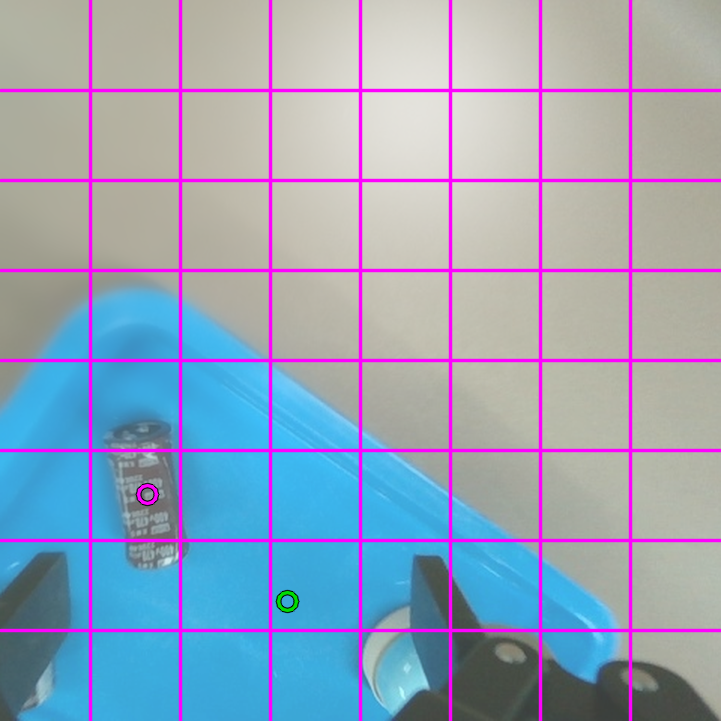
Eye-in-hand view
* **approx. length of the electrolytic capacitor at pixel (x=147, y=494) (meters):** 0.07
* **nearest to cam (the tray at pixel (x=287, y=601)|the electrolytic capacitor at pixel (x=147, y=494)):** electrolytic capacitor
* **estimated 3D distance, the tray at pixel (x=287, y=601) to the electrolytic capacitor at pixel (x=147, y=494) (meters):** 0.10
